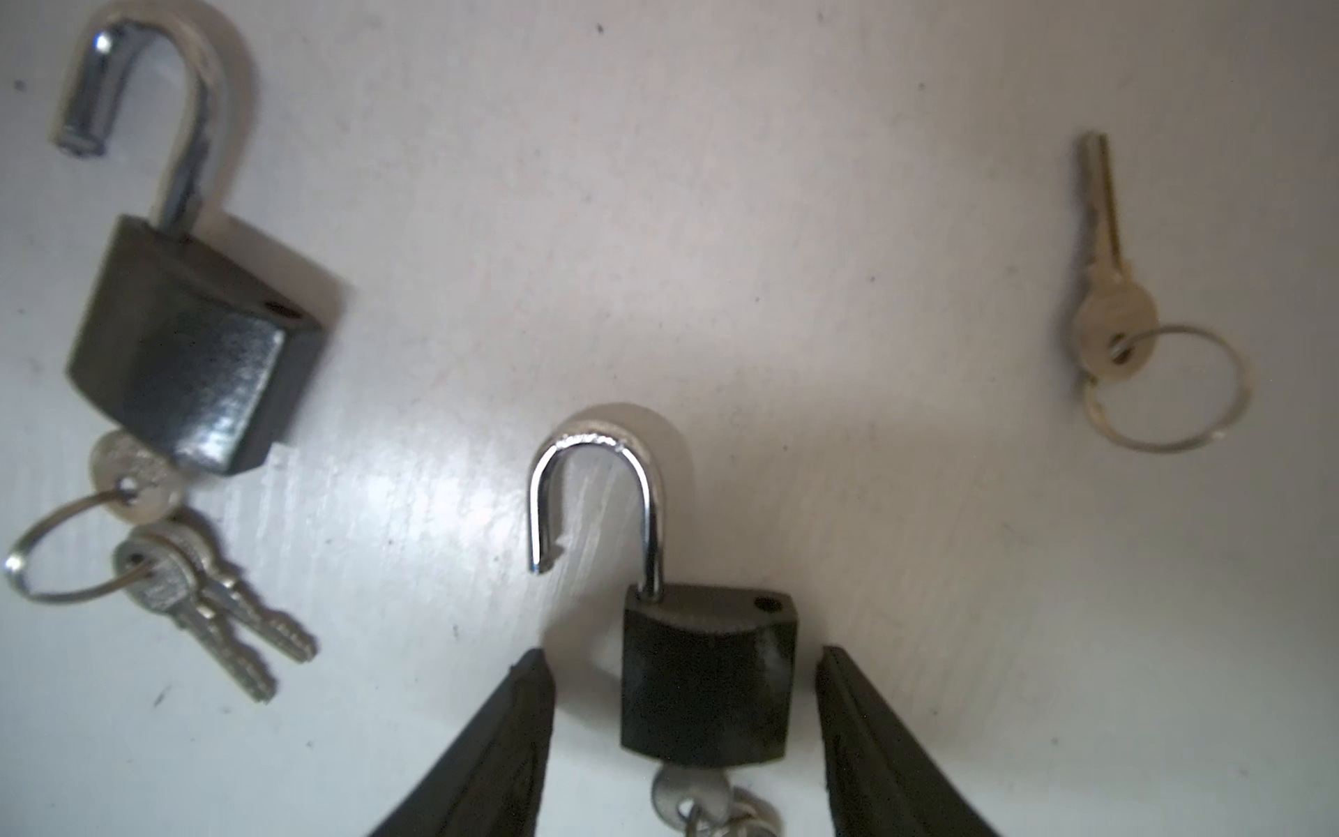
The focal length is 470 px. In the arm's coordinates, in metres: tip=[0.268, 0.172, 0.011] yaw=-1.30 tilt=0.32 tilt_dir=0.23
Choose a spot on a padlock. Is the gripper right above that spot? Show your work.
Padlock: at (708, 640)
Where the gripper would land: (681, 674)
Error right in the image ≈ 0.005 m
Error up in the image ≈ 0.013 m
Image right, in the arm's axes = (cos(yaw), sin(yaw)) = (cos(-1.30), sin(-1.30)) = (0.267, -0.964)
Image up, in the arm's axes = (-sin(yaw), cos(yaw)) = (0.964, 0.267)
Move = error right × image right + error up × image up = 0.005 × (0.267, -0.964) + 0.013 × (0.964, 0.267) = (0.014, -0.001) m
New position = tip + move = (0.268, 0.172) + (0.014, -0.001) = (0.282, 0.171) m
Length of the move = √(0.014² + (-0.001)²) = 0.014 m
Lined up (within 0.02 m)? 0.014 < 0.02, so yes
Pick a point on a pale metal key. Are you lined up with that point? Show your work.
Pale metal key: at (225, 591)
Where the gripper would land: (681, 674)
Error right in the image ≈ -0.091 m
Error up in the image ≈ 0.017 m
Image right, in the arm's axes = (cos(yaw), sin(yaw)) = (cos(-1.30), sin(-1.30)) = (0.267, -0.964)
Image up, in the arm's axes = (-sin(yaw), cos(yaw)) = (0.964, 0.267)
Move = error right × image right + error up × image up = -0.091 × (0.267, -0.964) + 0.017 × (0.964, 0.267) = (-0.008, 0.092) m
New position = tip + move = (0.268, 0.172) + (-0.008, 0.092) = (0.260, 0.264) m
Length of the move = √((-0.008)² + 0.092²) = 0.092 m
Lined up (within 0.02 m)? 0.092 ≥ 0.02, so no
